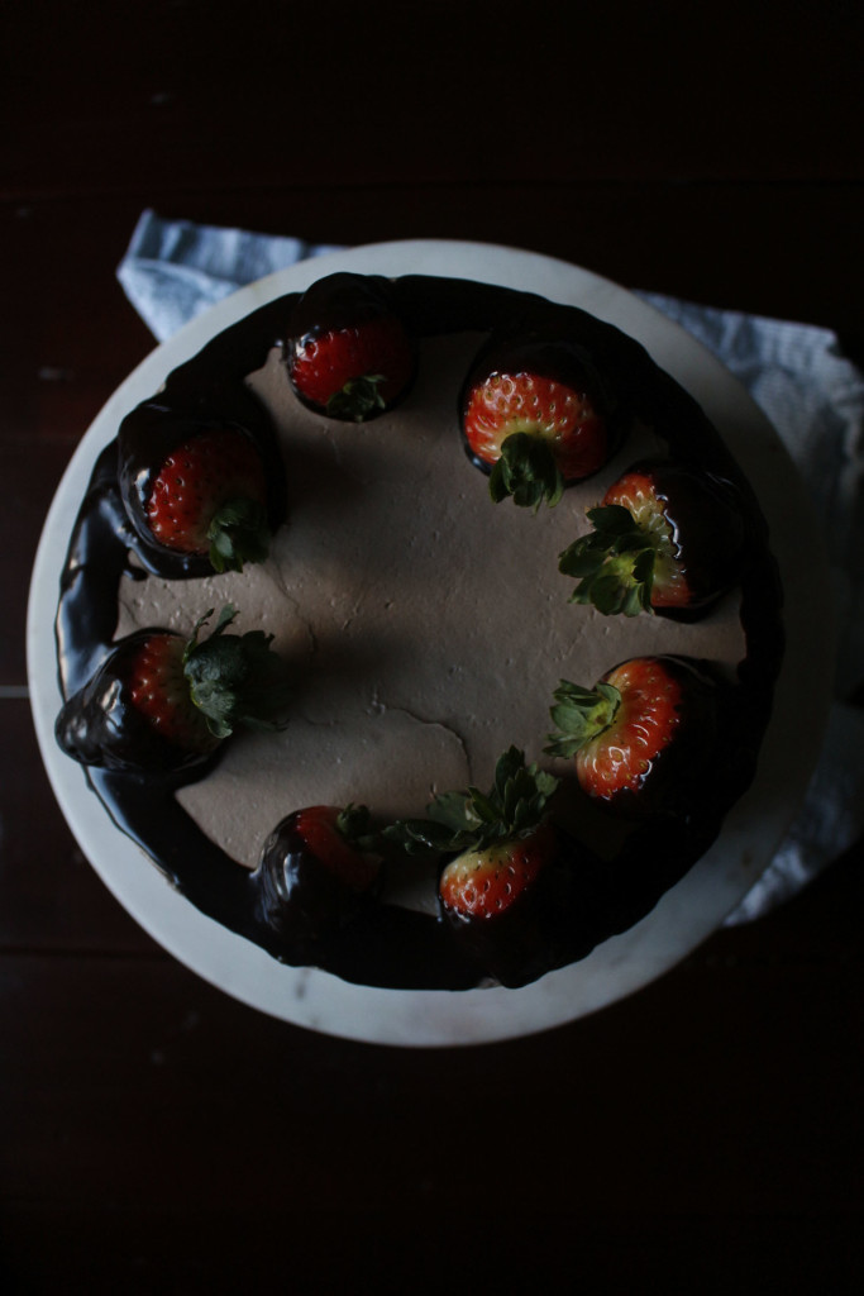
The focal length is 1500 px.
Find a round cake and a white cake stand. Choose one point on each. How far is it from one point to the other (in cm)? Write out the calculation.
Round cake: pixel (420, 632), depth ≈ 41.6 cm
White cake stand: pixel (682, 903), depth ≈ 42.8 cm
Difference across the image ≈ 10.8 cm
Depth difference = 42.8 − 41.6 = 1.2 cm
Total distance = √(difference across the image² + depth difference²) = √(10.8² + 1.2²) = 10.9 cm
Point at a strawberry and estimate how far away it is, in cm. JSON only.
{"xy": [171, 699], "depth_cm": 38.5}
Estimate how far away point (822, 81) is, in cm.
53.2
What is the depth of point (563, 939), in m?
0.386
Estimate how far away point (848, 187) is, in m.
0.532
